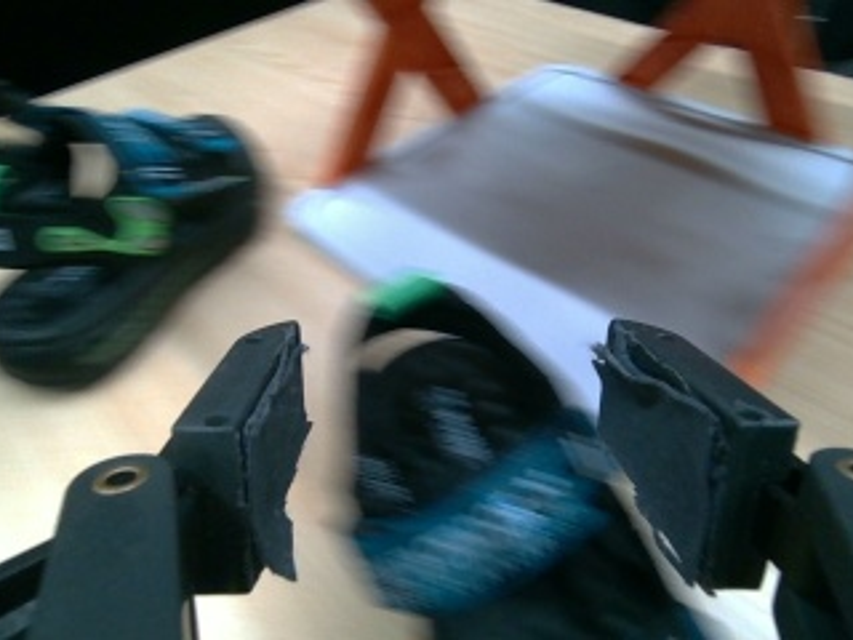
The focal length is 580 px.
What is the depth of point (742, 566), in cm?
7.3
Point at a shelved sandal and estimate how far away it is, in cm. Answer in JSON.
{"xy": [115, 249], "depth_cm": 25.6}
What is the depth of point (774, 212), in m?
0.302
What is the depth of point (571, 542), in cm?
12.5
